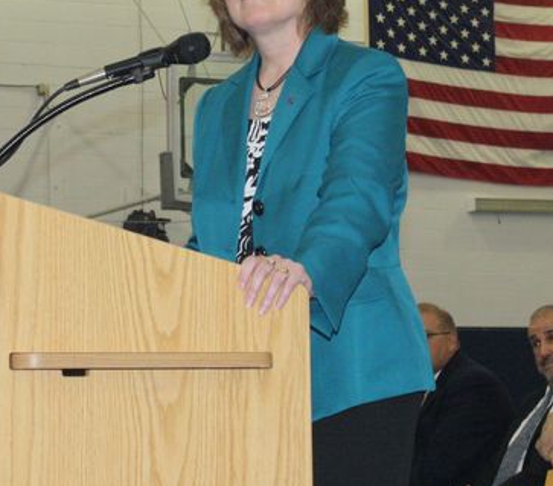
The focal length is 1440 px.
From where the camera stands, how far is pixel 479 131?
33.5ft

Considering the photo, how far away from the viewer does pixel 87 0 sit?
9.40 m

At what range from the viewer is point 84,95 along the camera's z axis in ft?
7.43

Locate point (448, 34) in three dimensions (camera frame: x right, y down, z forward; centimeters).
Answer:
(122, -147, 1010)

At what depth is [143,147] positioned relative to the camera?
9.46 m

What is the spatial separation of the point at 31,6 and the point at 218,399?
7.69 metres

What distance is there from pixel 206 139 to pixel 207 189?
4.6 inches

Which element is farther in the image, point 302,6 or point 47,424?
point 302,6

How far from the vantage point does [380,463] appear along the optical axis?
2.15 metres

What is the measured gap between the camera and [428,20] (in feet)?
33.0

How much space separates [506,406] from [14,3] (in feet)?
14.4

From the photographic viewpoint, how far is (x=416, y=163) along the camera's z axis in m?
10.0

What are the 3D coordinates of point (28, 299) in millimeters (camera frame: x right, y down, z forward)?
(-312, 71, 1806)

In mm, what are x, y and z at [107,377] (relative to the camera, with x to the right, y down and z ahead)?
(-219, 173, 1864)

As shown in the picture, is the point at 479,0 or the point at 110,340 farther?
the point at 479,0

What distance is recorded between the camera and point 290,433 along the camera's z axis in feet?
6.55

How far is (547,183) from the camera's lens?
10.4 m

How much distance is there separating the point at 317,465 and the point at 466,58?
8.27 m

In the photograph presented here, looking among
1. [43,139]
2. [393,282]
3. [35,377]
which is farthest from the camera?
[43,139]

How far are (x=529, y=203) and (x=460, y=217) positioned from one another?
537 millimetres

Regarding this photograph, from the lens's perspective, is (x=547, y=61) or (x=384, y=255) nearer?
(x=384, y=255)

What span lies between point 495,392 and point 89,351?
5.00 metres

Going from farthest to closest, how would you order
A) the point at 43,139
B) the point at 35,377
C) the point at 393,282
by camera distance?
the point at 43,139 > the point at 393,282 > the point at 35,377
